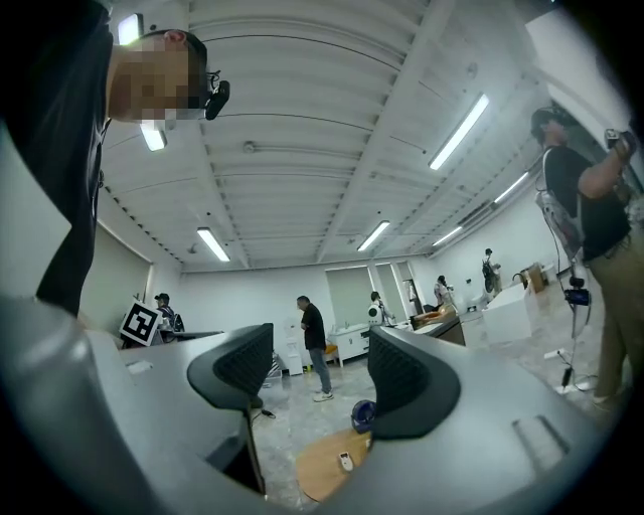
camera range to the surface at (365, 175) ... 6.0 ft
camera range to the surface at (267, 312) ... 11.6 ft
camera range to the surface at (301, 113) ... 3.8 ft
camera range to the surface at (356, 379) ... 7.0 ft
camera range to the surface at (439, 216) ... 11.3 ft
camera range to the surface at (356, 181) ... 6.4 ft
the surface at (348, 222) depth (from camera) ... 10.2 ft
the surface at (365, 175) / the surface at (439, 216) distance ... 10.1 ft
